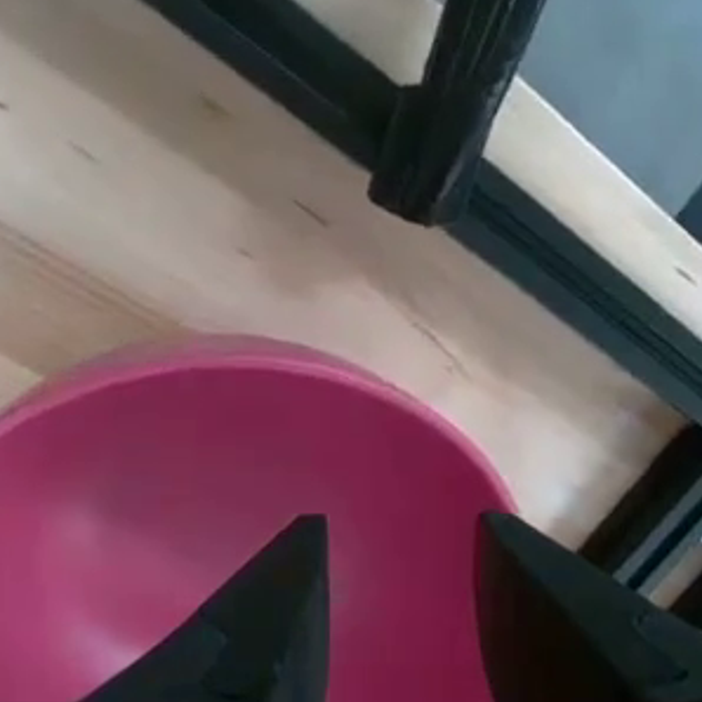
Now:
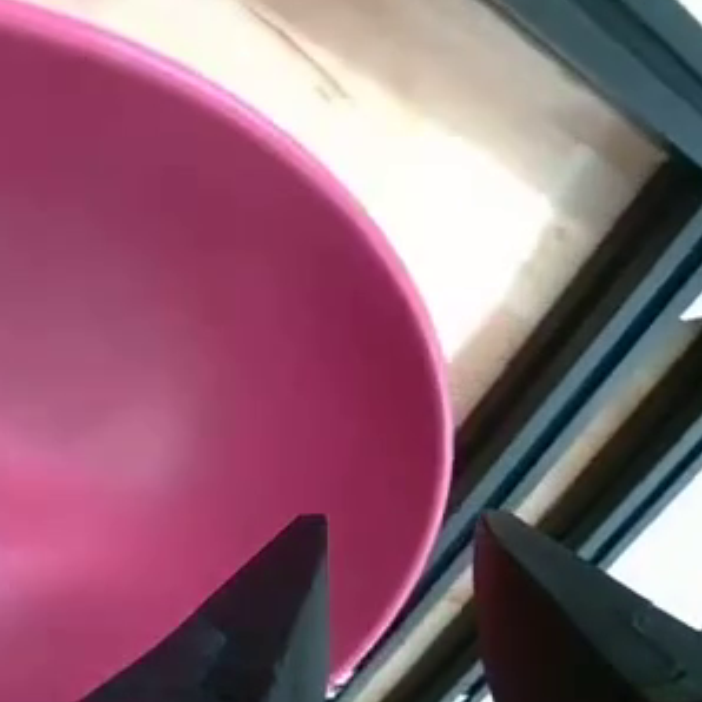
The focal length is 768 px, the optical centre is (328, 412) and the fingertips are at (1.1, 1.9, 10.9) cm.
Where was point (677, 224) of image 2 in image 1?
[697, 472]
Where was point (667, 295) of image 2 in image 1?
[691, 522]
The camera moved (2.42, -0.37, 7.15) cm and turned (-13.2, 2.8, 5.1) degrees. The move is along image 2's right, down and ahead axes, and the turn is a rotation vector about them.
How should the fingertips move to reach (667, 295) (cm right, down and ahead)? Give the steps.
In image 1: (691, 522)
Lens distortion: small
Without the rotation = (691, 522) rotated by (13.2, -2.8, -5.1) degrees = (646, 314)
Parallax in x = 646 - 667 = -21 px
Pixels from centre = 646 - 328 = 318 px
Depth = (focal length * move right - pixels from centre * move ahead) / parallax = (768 * 2.42 - 318 * 7.15) / (-21) = (1858.56 - 2273.7) / (-21) = -415.14 / (-21) = 19.8 cm
Right of the camera = (x - centre x) * depth / focal length = (667 - 328) * 19.8 / 768 = 8.7 cm
Down from the camera = (y - centre y) * depth / focal length = (295 - 412) * 19.8 / 768 = -3.0 cm
Offset = (right, down, depth) - fingertips = (8.7, -3.0, 19.8) - (1.1, 1.9, 10.9) = (7.6, -4.9, 8.9) cm
Between the fingers? no
